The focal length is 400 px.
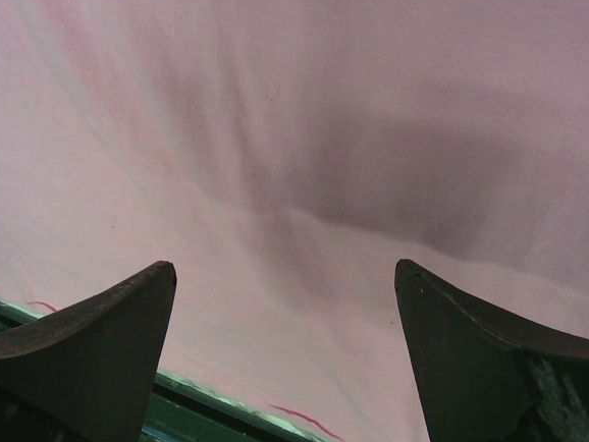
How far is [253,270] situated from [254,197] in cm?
4.4

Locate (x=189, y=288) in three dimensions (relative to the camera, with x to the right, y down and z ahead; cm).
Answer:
(-6.1, 3.9, 23.2)

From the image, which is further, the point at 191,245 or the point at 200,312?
the point at 200,312

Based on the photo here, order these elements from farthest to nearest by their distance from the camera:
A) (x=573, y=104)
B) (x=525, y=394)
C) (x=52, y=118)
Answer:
1. (x=52, y=118)
2. (x=573, y=104)
3. (x=525, y=394)

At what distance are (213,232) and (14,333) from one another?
11.9 cm

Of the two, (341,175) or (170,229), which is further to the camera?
(170,229)

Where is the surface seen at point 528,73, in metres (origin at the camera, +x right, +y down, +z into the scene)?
(0.071, -0.045, 0.119)

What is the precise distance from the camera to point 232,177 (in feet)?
0.584

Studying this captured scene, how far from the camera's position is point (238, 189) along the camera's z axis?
7.12 inches

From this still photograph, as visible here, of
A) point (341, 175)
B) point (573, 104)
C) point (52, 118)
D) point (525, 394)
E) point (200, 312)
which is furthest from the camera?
point (200, 312)

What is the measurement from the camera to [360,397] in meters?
0.230

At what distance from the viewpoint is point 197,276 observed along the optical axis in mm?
224

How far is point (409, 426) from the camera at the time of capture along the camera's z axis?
0.749 feet

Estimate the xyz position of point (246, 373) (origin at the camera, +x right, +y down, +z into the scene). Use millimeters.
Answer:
(-31, 98, 258)

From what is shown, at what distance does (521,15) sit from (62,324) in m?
0.144

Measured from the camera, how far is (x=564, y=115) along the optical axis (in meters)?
0.121

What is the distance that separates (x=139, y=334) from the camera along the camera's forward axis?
4.60 inches

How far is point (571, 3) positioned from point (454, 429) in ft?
0.380

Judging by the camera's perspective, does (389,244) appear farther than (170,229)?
No

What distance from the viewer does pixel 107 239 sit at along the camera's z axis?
237mm

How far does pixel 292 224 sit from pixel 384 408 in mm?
127

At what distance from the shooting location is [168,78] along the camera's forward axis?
16.4 centimetres

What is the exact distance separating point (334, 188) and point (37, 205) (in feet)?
0.633
